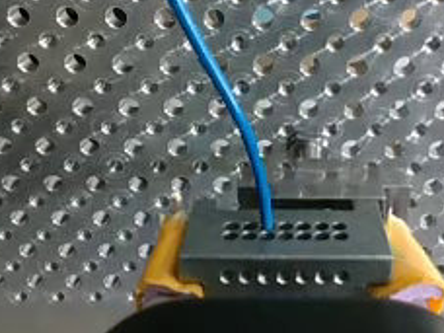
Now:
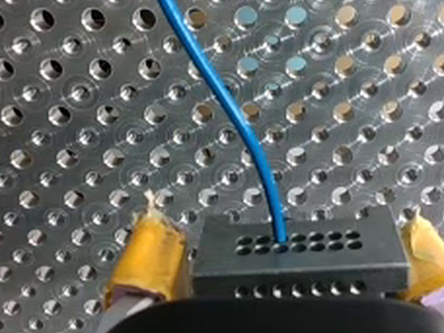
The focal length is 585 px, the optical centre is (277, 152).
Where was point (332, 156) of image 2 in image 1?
[343, 109]
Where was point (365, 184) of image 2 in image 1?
[375, 137]
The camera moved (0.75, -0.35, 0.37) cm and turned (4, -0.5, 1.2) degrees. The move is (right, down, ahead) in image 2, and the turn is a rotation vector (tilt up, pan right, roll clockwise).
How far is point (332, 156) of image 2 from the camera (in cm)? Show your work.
Same point in image 1: (343, 109)
Lens distortion: small
Without the rotation = (343, 109) rotated by (-4, 0.5, -1.2) degrees = (348, 148)
Parallax in x = 348 − 332 = 16 px
Pixels from centre = 348 − 277 = 71 px
Depth = (focal length × move right − pixels from centre × move ahead) / parallax = (585 × 0.75 − 71 × 0.37) / 16 = (438.75 − 26.27) / 16 = 412.48 / 16 = 25.8 cm
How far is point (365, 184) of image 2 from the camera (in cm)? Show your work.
Same point in image 1: (375, 137)
Lens distortion: small
Without the rotation = (375, 137) rotated by (-4, 0.5, -1.2) degrees = (380, 176)
Parallax in x = 380 − 365 = 15 px
Pixels from centre = 380 − 277 = 103 px
Depth = (focal length × move right − pixels from centre × move ahead) / parallax = (585 × 0.75 − 103 × 0.37) / 15 = (438.75 − 38.11) / 15 = 400.64 / 15 = 26.7 cm
